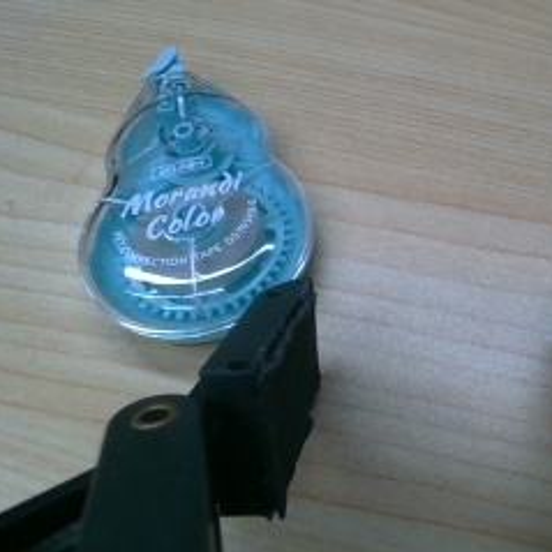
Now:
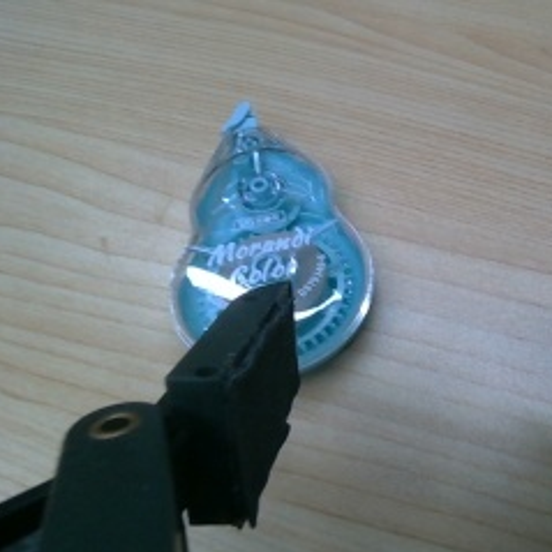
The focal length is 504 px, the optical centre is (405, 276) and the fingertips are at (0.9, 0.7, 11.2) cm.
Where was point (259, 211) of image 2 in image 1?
[183, 158]
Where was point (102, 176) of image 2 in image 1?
[11, 136]
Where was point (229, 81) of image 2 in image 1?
[157, 33]
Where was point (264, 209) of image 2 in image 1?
[188, 156]
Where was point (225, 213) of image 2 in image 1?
[143, 162]
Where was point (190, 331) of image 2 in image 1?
[103, 295]
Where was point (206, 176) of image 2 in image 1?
[125, 125]
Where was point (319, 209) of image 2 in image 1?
[255, 156]
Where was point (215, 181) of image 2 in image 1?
[135, 129]
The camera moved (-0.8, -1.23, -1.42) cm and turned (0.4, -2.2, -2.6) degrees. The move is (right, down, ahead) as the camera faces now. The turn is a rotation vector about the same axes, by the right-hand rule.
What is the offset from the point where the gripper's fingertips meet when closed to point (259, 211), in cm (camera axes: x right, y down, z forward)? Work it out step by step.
Same point in image 1: (183, 158)
Lens distortion: small
Corrected for the turn = (183, 158) rotated by (-0.4, 2.2, 2.6) degrees = (211, 154)
Shift in y = 154 - 211 = -57 px
Pixels from centre = 154 - 276 = -122 px
Depth = (focal length · move down - pixels from centre · move ahead) / shift = (504 · (-1.23) - (-122) · (-1.42)) / (-57) = (-619.92 - 173.24) / (-57) = -793.16 / (-57) = 13.9 cm
Right of the camera = (x - centre x) · depth / focal length = (259 - 405) · 13.9 / 504 = -4.0 cm
Down from the camera = (y - centre y) · depth / focal length = (211 - 276) · 13.9 / 504 = -1.8 cm
Offset = (right, down, depth) - fingertips = (-4.0, -1.8, 13.9) - (0.9, 0.7, 11.2) = (-4.9, -2.5, 2.7) cm
Between the fingers? no
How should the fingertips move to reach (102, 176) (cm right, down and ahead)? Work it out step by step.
Same point in image 1: (11, 136)
Lens distortion: small
Corrected for the turn = (11, 136) rotated by (-0.4, 2.2, 2.6) degrees = (48, 127)
Shift in x = 48 - 102 = -54 px
Pixels from centre = 48 - 405 = -357 px
Depth = (focal length · move right - pixels from centre · move ahead) / shift = (504 · (-0.8) - (-357) · (-1.42)) / (-54) = (-403.2 - 506.94) / (-54) = -910.14 / (-54) = 16.9 cm
Right of the camera = (x - centre x) · depth / focal length = (102 - 405) · 16.9 / 504 = -10.2 cm
Down from the camera = (y - centre y) · depth / focal length = (176 - 276) · 16.9 / 504 = -3.4 cm
Offset = (right, down, depth) - fingertips = (-10.2, -3.4, 16.9) - (0.9, 0.7, 11.2) = (-11.1, -4.1, 5.7) cm
Between the fingers? no
